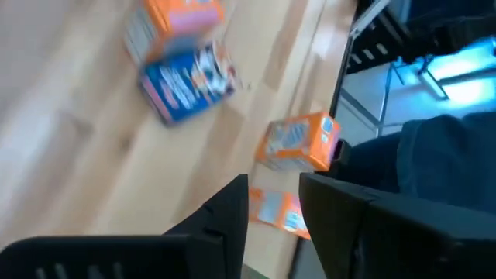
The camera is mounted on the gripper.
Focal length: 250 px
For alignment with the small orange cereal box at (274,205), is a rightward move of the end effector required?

Yep.

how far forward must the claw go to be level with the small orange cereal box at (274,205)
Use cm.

Approximately 16.4 centimetres.

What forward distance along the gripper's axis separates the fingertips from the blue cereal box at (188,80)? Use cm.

Approximately 22.7 centimetres.

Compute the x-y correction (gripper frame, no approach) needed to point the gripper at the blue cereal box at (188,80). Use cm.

Left 8.9 centimetres, up 2.0 centimetres.

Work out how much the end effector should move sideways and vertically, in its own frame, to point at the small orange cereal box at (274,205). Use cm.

Right 1.9 centimetres, down 12.2 centimetres.

